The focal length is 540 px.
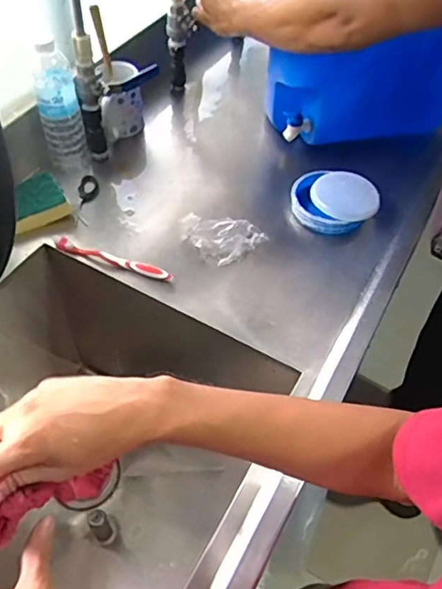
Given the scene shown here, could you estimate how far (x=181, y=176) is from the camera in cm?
114.0

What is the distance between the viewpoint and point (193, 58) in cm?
123.6

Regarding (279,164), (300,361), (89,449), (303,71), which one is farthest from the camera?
(279,164)

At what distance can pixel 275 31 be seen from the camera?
0.753 m

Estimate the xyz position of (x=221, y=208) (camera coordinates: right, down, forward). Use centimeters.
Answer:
(0.0, -13.2, 82.6)

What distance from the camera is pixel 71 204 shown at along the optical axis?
83.4 cm

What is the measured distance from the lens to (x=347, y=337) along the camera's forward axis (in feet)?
2.324

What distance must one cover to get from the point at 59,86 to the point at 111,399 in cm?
59.3

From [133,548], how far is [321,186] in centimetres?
65.4

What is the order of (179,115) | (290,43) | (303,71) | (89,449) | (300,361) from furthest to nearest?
(179,115), (303,71), (290,43), (300,361), (89,449)

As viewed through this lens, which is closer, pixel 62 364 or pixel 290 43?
pixel 290 43

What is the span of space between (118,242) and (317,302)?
0.991ft

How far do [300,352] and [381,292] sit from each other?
0.159 meters

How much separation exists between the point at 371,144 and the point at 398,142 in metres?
0.061

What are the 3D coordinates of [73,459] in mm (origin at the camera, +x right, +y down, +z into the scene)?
(-103, 115, 373)

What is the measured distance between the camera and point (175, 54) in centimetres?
96.5

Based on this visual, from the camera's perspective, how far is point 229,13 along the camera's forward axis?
2.764 ft

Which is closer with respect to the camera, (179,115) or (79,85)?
(79,85)

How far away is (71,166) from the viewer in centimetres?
88.1

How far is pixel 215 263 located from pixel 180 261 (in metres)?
0.051

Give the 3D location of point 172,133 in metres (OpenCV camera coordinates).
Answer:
(-0.096, -0.321, 1.082)

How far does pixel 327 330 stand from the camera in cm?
72.1

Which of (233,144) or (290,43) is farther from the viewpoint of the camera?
(233,144)
